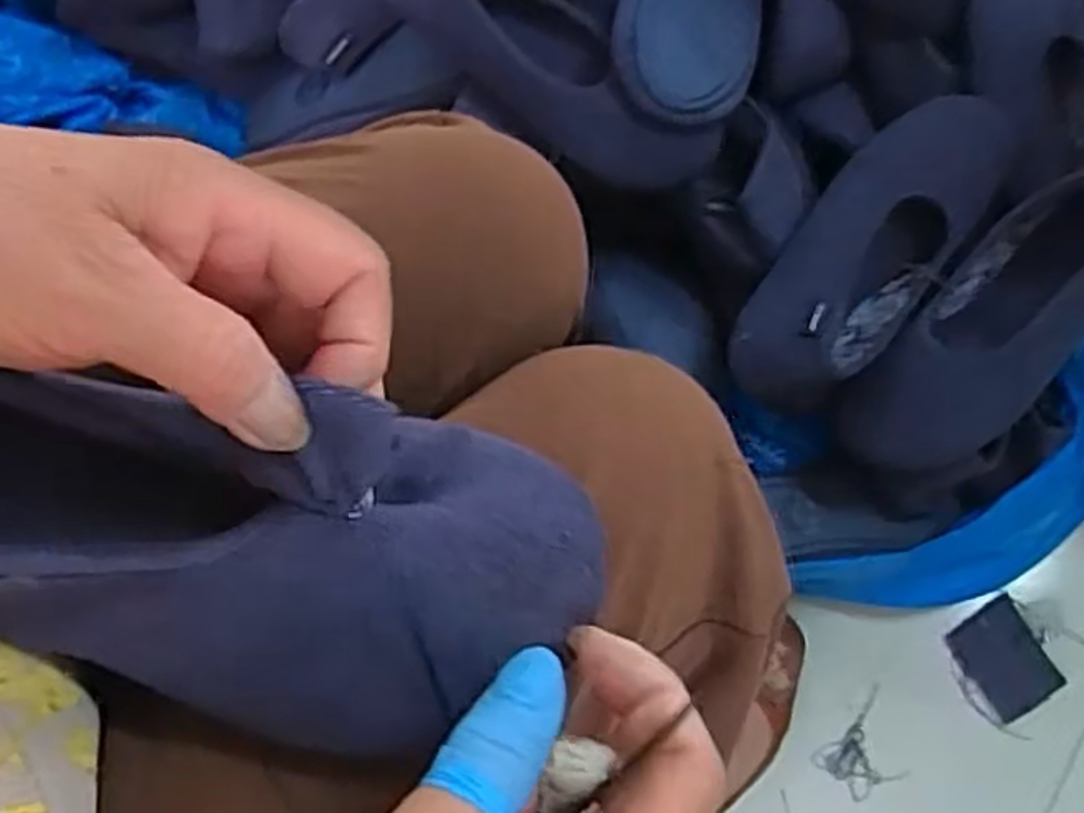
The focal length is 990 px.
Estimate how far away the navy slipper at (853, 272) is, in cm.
69.5
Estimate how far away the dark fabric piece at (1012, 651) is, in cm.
75.7
